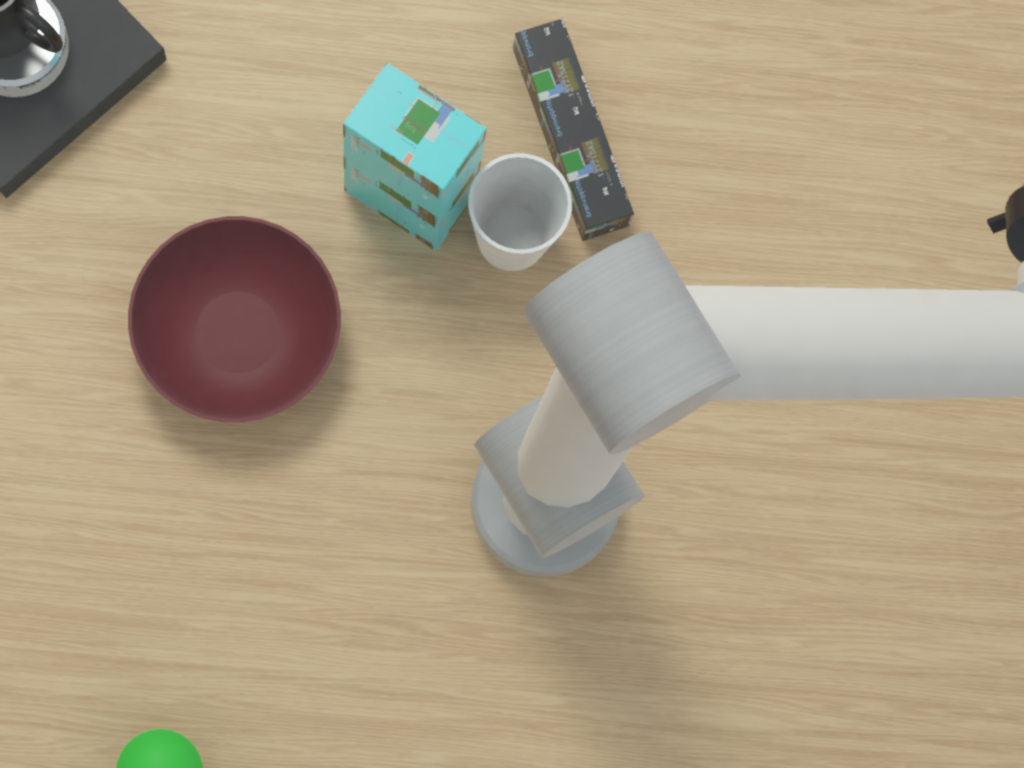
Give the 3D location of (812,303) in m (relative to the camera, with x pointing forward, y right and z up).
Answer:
(1.506, 0.179, 0.048)

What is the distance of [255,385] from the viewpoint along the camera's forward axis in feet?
6.645

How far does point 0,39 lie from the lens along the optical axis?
196.5cm

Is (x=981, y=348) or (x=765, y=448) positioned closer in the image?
(x=981, y=348)

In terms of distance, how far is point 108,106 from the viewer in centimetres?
206.2

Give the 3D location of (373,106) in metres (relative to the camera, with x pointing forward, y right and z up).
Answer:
(1.895, -0.104, 0.208)

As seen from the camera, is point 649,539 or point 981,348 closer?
point 981,348

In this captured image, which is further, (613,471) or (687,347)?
(613,471)

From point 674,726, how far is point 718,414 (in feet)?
0.836

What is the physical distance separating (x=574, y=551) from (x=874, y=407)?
0.922 feet

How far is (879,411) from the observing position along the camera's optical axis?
2.059 metres

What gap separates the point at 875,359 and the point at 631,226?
58.3cm

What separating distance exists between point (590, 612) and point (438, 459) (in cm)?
17.3

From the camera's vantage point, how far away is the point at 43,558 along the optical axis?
6.542ft

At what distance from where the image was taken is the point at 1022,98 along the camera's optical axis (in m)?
2.121

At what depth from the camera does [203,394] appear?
2012 mm

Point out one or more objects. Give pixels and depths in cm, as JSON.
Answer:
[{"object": "cup", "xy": [518, 209], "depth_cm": 207.1}, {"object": "box", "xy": [411, 156], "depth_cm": 188.9}]

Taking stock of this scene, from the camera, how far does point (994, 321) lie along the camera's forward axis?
1.566 m
